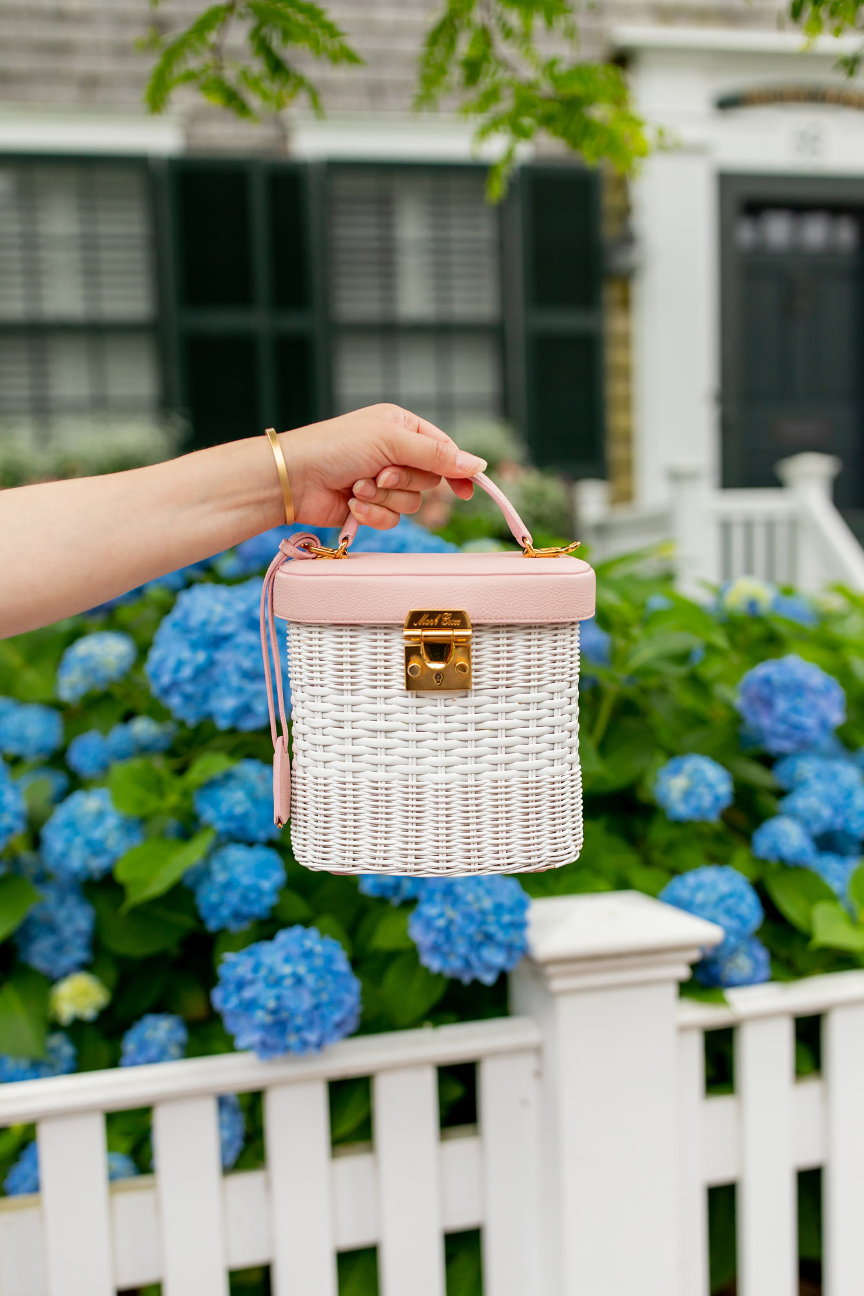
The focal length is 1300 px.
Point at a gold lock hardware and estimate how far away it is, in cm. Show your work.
Location: (438, 650)
Endpoints: (433, 692), (440, 609)
Size in the image = √((440 - 433)² + (692 - 609)²) = 83 px
Real size ≈ 5.1 cm
Depth = focal length × real size / size in the image = 1300 × 5.1 / 83 = 79.9 cm
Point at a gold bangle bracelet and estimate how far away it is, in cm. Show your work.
Location: (281, 473)
Endpoints: (271, 428), (291, 524)
Size in the image = √((291 - 271)² + (524 - 428)²) = 98 px
Real size ≈ 6.5 cm
Depth = focal length × real size / size in the image = 1300 × 6.5 / 98 = 86.2 cm
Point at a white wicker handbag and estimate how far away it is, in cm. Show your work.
Location: (427, 704)
Endpoints: (412, 556), (447, 871)
Size in the image = √((447 - 412)² + (871 - 556)²) = 317 px
Real size ≈ 19.7 cm
Depth = focal length × real size / size in the image = 1300 × 19.7 / 317 = 80.8 cm
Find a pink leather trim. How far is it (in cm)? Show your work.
Location: (434, 589)
Endpoints: (273, 589), (592, 586)
Size in the image = √((592 - 273)² + (589 - 586)²) = 319 px
Real size ≈ 19.4 cm
Depth = focal length × real size / size in the image = 1300 × 19.4 / 319 = 79.1 cm
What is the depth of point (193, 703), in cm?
107.7
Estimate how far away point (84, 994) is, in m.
1.057
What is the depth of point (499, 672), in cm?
80.6
